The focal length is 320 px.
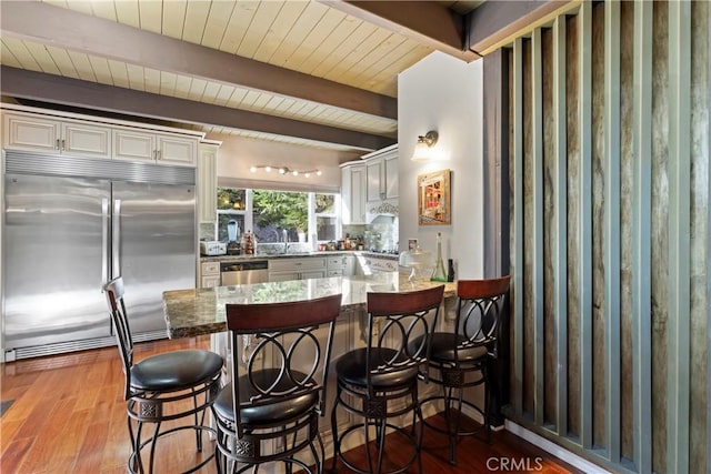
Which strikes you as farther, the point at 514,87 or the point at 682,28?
the point at 514,87

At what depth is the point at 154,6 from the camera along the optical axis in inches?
82.8

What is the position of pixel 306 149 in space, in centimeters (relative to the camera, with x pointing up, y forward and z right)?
(147, 542, -83)

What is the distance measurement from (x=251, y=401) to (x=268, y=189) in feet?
14.1

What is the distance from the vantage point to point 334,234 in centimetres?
585

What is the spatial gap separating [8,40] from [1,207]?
150 centimetres

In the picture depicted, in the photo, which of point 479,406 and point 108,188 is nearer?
point 479,406

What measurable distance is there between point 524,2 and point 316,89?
1892 mm

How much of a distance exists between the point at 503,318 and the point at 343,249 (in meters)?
3.62

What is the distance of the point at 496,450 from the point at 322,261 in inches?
133

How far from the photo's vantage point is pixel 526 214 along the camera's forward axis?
2062mm

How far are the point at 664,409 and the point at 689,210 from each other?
91 cm

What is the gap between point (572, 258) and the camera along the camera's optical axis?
1831 millimetres

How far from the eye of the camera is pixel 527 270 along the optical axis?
206cm

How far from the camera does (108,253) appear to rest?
136 inches

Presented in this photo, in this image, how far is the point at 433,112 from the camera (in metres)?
2.65

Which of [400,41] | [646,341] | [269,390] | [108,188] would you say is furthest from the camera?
[108,188]

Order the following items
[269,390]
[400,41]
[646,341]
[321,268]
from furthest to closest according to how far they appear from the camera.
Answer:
1. [321,268]
2. [400,41]
3. [646,341]
4. [269,390]

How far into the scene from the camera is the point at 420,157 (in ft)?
8.55

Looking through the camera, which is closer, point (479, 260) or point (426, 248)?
point (479, 260)

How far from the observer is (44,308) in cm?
324

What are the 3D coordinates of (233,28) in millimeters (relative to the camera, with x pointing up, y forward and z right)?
(1521, 2357, -886)

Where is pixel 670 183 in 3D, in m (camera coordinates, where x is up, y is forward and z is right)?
(0.24, 1.43, 1.39)
